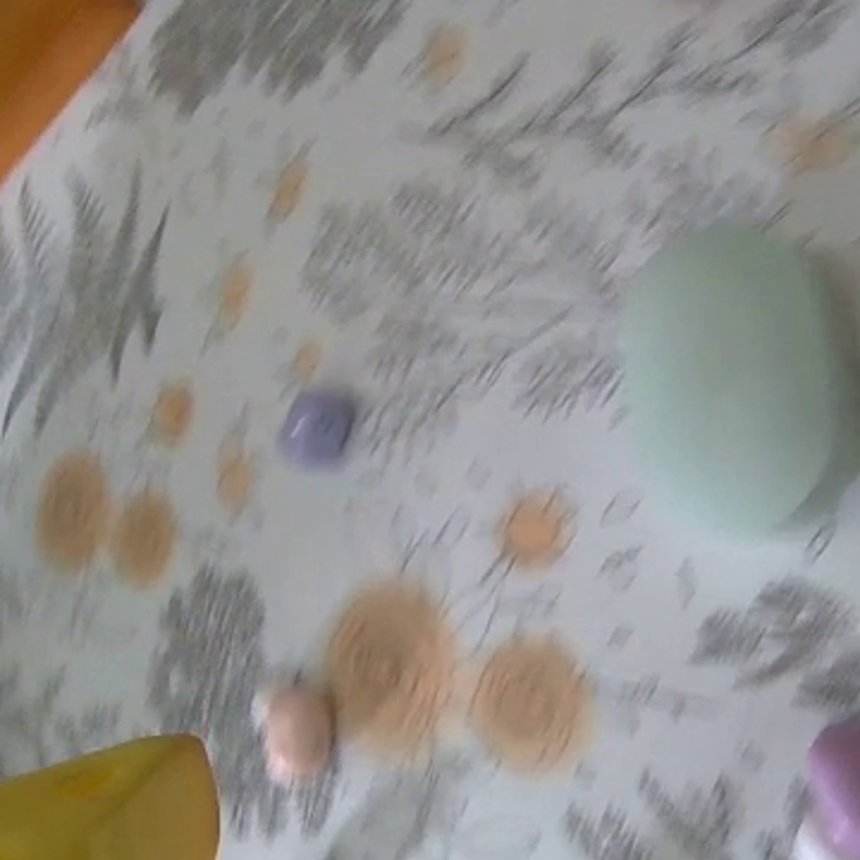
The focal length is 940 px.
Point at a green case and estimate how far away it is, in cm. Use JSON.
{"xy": [734, 381], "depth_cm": 16.7}
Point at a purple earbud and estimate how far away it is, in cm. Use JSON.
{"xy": [851, 787], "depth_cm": 15.8}
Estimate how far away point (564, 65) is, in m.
0.232
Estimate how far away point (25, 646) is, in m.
0.312
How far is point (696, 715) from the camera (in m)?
0.188
